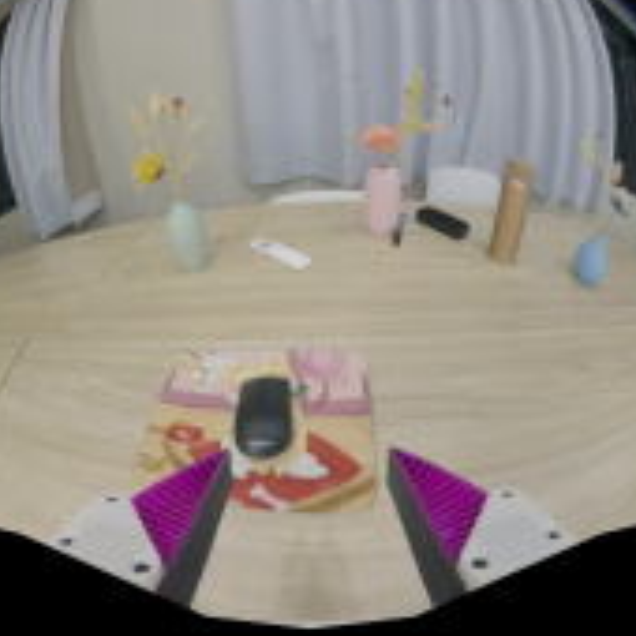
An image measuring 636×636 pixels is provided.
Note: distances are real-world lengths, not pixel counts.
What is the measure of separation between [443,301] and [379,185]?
0.255 meters

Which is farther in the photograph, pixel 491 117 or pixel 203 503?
pixel 491 117

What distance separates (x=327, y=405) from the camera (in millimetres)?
359

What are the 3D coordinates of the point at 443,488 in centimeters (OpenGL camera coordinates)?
(5.0, -6.6, -10.9)

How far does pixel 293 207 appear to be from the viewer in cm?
80.2

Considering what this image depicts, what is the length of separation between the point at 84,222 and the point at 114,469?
1.414 meters

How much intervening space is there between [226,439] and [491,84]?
1.362 meters

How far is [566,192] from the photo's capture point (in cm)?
110.5

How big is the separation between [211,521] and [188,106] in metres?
1.285

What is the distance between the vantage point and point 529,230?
0.727 metres

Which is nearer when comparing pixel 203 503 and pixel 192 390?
pixel 203 503

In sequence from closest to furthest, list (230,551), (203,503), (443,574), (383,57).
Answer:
(443,574) → (203,503) → (230,551) → (383,57)

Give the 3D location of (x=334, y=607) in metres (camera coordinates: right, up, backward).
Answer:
(0.016, -0.244, -0.192)

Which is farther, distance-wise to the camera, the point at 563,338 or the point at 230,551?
the point at 563,338

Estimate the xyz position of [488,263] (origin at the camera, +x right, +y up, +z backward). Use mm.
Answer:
(340, 111, -586)

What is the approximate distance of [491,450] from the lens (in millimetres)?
301

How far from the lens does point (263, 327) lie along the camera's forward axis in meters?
0.465

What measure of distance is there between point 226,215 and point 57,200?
83.8 cm

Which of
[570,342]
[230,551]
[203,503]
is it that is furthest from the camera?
[570,342]

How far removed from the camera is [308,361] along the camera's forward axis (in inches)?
16.21

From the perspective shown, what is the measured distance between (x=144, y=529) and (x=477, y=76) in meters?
1.414

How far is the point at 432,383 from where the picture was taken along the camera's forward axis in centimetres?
37.8

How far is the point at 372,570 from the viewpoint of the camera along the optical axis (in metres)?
0.220
